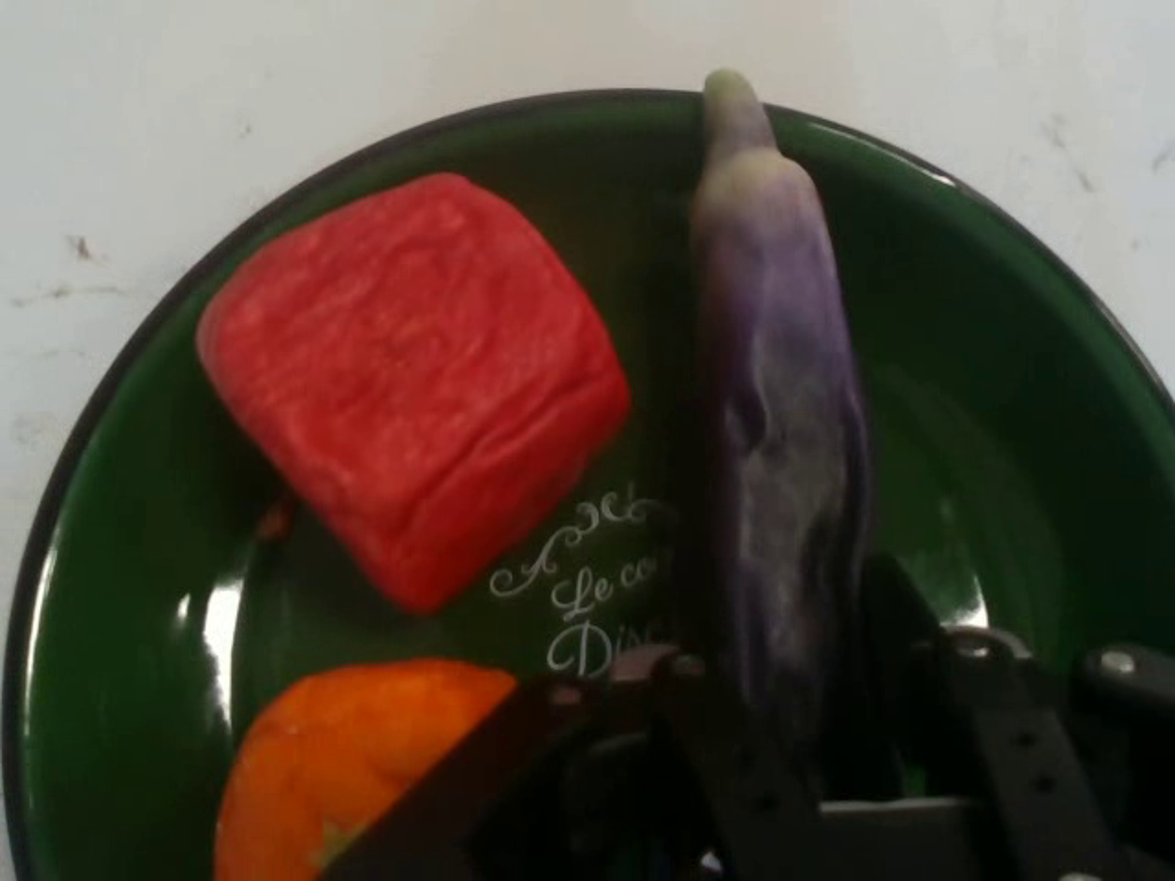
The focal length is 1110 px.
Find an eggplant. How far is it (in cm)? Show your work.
Pixel: (781, 386)
Endpoints: (703, 418), (864, 408)
Size in pixels = √((864 − 703)² + (418 − 408)²) = 161 px
True size ≈ 2.5 cm
Distance = focal length × true size / size in pixels = 1110 × 2.5 / 161 = 17.2 cm
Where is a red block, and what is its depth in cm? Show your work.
Pixel: (410, 353)
Endpoints: (302, 226), (546, 515)
Size in pixels = √((546 − 302)² + (515 − 226)²) = 378 px
True size ≈ 6.6 cm
Distance = focal length × true size / size in pixels = 1110 × 6.6 / 378 = 19.4 cm
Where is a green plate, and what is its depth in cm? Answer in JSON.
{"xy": [166, 613], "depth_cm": 21.6}
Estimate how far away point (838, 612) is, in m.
0.165
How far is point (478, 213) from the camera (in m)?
0.189
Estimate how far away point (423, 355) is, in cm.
18.0
